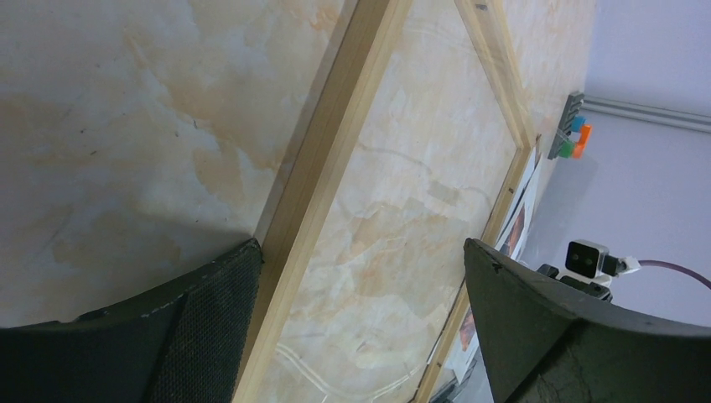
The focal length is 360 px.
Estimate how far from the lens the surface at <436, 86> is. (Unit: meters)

0.233

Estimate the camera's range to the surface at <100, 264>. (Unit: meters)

0.103

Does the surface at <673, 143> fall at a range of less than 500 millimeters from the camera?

No.

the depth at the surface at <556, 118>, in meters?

0.658

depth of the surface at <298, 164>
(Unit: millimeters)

153

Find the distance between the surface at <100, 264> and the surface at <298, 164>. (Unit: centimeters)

7.7

